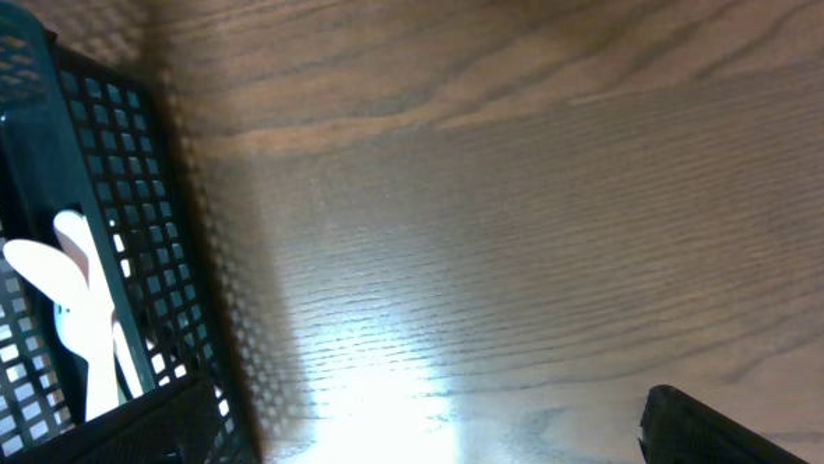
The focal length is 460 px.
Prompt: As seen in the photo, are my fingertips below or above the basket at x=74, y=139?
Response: below

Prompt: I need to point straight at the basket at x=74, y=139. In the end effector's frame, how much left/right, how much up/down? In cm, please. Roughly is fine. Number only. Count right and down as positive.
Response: -15, -4

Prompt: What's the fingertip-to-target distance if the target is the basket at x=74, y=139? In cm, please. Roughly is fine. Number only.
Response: 19

